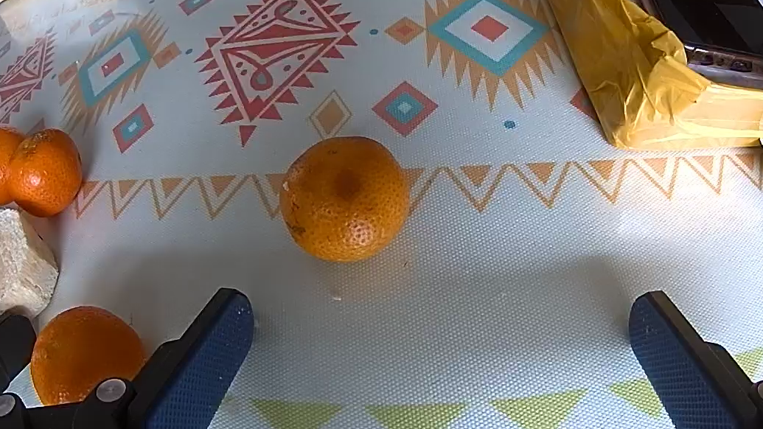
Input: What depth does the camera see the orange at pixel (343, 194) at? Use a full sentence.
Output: The orange at pixel (343, 194) is at a depth of 101 millimeters.
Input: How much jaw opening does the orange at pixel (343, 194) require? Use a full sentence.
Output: The orange at pixel (343, 194) measures 31 millimeters across.
